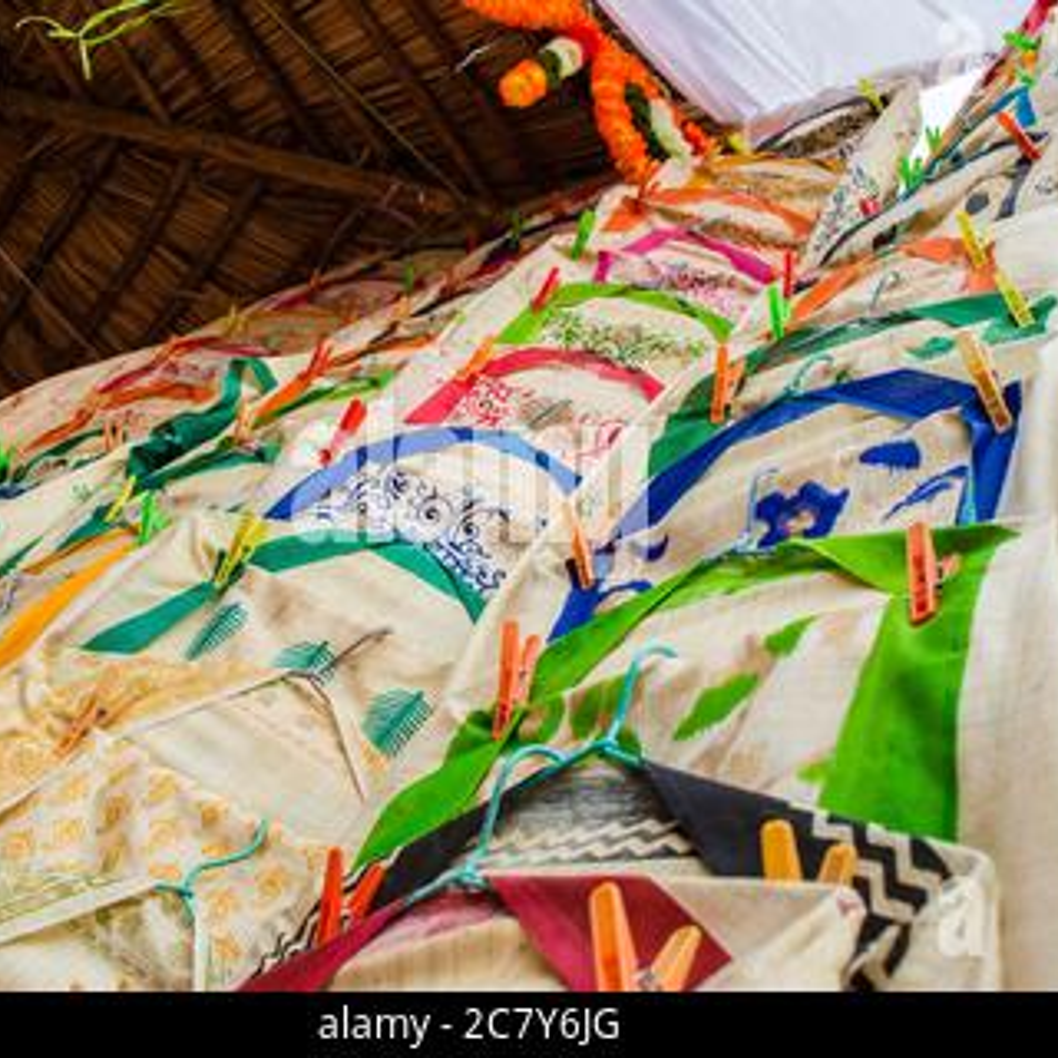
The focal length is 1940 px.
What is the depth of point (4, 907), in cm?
120.6
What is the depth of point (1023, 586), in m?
1.087
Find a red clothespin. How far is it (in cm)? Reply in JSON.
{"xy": [613, 940], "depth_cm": 93.7}
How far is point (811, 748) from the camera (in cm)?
106.3
